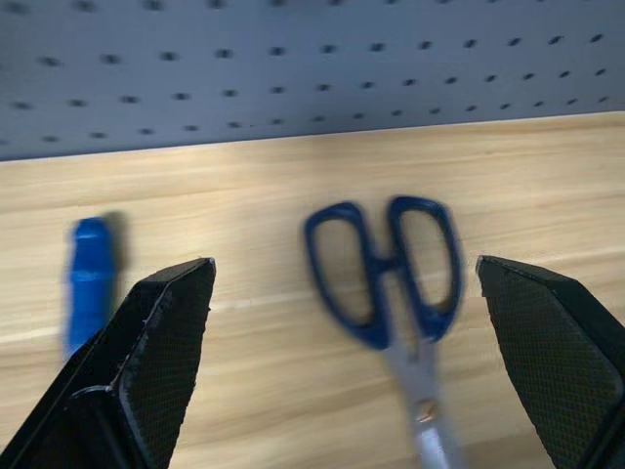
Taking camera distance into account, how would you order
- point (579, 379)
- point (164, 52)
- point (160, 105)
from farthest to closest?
1. point (160, 105)
2. point (164, 52)
3. point (579, 379)

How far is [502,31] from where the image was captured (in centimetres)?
19.2

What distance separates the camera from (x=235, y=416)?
16.8 centimetres

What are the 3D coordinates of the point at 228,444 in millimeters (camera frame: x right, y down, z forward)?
(-36, 89, 163)

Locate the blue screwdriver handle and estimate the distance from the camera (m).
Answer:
(91,278), 0.177 m

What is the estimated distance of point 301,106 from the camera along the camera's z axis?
223mm

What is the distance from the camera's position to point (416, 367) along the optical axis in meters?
0.18

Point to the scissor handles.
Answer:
(385, 268)

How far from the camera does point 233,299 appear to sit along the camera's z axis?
19.1cm

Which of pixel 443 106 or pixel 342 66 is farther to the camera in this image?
pixel 443 106

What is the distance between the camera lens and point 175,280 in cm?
7.8

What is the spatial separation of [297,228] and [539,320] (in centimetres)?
14.6

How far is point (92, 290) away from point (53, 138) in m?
0.10

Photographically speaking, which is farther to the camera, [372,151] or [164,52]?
[372,151]

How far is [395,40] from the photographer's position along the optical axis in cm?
18.8

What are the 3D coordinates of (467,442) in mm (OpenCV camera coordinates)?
(68, 90, 166)

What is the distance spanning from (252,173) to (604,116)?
0.808 feet

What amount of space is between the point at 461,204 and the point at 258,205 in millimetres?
117

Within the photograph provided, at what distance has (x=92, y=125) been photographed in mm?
212
